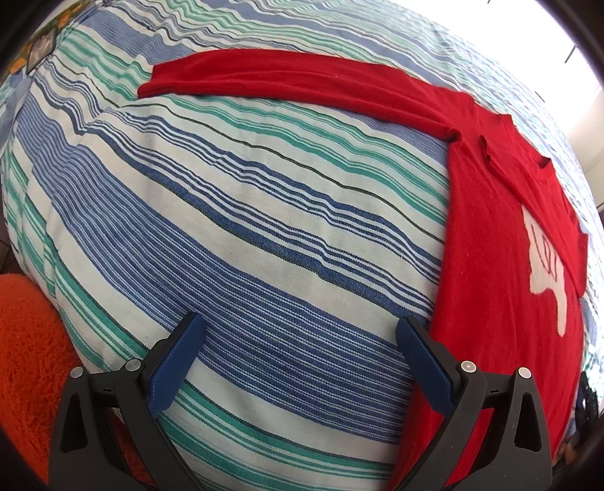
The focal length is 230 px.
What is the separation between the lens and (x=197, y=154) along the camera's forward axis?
0.133 meters

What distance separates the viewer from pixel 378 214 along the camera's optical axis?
131 millimetres

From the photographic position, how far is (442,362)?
0.067 m

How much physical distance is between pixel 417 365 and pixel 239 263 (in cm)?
9.6

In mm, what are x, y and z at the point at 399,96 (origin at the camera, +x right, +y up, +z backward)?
(98, 151, -175)

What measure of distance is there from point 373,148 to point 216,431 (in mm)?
198

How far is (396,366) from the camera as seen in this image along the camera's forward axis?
100 millimetres

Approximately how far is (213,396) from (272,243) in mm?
81

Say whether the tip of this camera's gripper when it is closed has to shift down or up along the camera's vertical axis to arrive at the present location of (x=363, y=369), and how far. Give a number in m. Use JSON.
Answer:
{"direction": "down", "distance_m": 0.023}

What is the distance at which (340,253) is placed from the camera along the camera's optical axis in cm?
11.9

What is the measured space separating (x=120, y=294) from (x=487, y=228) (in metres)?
0.246

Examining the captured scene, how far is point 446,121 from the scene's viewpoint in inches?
7.04

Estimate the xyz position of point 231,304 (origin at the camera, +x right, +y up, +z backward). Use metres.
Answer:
(-0.032, -0.026, -0.103)

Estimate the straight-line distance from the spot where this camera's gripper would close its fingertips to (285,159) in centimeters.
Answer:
9.3

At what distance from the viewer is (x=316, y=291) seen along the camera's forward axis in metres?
0.111

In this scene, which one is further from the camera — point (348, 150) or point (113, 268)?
point (348, 150)

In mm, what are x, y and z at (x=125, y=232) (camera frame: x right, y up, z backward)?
(-102, 10, -107)

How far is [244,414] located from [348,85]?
25.1 centimetres

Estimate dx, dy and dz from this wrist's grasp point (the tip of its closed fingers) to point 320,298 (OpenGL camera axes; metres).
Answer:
(0.010, 0.012, 0.021)

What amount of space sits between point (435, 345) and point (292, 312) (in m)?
0.067

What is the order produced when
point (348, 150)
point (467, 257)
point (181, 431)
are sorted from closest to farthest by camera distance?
1. point (181, 431)
2. point (467, 257)
3. point (348, 150)

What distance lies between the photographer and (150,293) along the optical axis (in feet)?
0.319

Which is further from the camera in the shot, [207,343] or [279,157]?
[279,157]

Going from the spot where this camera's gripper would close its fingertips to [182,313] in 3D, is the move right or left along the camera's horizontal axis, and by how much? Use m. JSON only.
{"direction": "left", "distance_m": 0.056}

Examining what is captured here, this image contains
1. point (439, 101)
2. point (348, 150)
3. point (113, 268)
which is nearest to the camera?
point (113, 268)

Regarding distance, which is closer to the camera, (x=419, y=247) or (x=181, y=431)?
(x=181, y=431)

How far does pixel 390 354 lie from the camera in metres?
0.102
